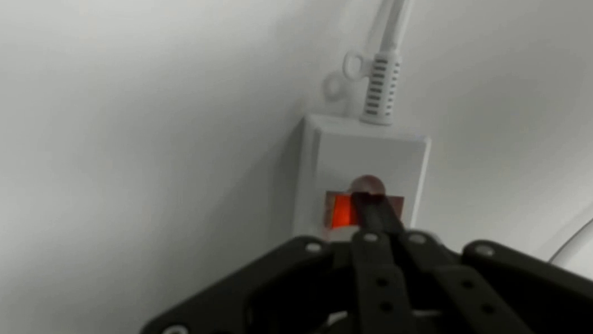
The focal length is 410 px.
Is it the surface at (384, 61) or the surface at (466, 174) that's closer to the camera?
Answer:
The surface at (384, 61)
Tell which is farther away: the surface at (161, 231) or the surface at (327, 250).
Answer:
The surface at (161, 231)
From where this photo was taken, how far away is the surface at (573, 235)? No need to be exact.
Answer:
Around 227mm
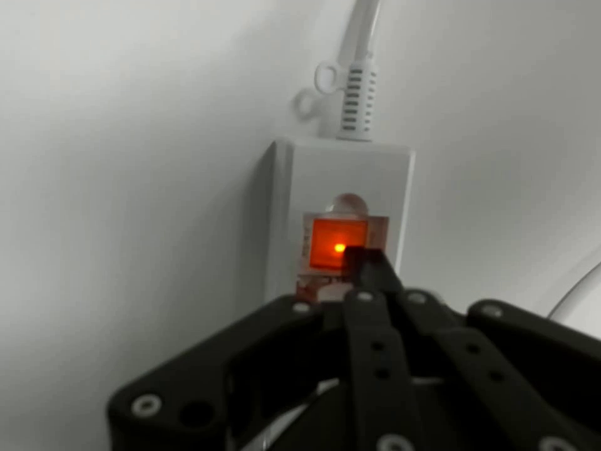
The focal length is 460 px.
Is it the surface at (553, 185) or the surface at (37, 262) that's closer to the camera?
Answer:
The surface at (37, 262)
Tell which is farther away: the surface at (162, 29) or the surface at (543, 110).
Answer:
The surface at (543, 110)
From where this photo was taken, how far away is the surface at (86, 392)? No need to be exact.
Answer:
Around 211mm
